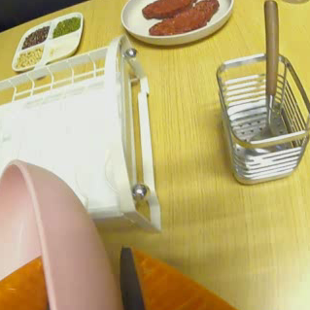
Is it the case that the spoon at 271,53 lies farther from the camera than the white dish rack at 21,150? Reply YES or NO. NO
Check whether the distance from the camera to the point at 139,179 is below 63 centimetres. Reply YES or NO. YES
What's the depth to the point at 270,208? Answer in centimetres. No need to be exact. 31
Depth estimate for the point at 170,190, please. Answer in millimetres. 357
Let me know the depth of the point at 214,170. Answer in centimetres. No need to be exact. 35
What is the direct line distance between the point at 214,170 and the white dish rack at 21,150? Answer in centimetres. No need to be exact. 29
